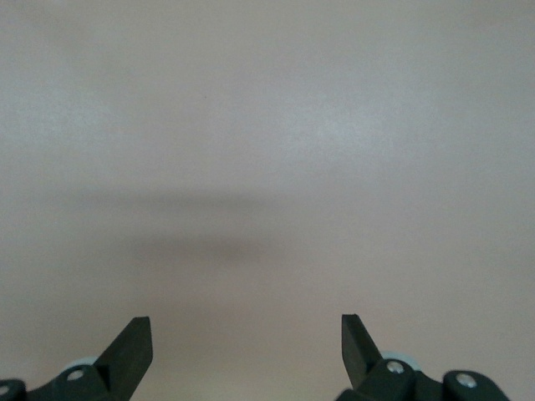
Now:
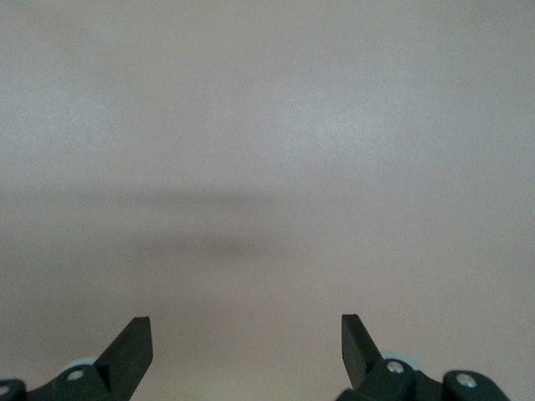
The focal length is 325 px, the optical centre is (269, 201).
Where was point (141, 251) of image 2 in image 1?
[142, 252]
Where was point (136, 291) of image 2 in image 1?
[137, 291]
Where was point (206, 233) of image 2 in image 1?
[206, 233]
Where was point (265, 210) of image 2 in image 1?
[265, 210]
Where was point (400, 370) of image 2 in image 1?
on the gripper
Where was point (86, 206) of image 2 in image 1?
[87, 207]
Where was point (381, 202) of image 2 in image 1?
[381, 203]
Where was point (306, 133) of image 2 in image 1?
[306, 134]
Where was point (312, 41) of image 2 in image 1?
[312, 43]
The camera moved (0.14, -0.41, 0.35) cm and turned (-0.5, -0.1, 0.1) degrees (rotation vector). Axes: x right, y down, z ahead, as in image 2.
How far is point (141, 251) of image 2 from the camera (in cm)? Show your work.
In image 1: (142, 252)
Lens distortion: small
Corrected for the turn = (142, 252) rotated by (0.5, 0.1, -0.1) degrees = (143, 249)
Shift in x = 143 - 141 = 2 px, too small to triangulate
Estimated depth ≈ 62.3 cm
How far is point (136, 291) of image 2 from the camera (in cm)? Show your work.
In image 1: (137, 291)
Lens distortion: small
Corrected for the turn = (137, 291) rotated by (0.5, 0.1, -0.1) degrees = (138, 288)
Shift in y = 288 - 291 = -3 px, too small to triangulate
Estimated depth ≈ 63.4 cm
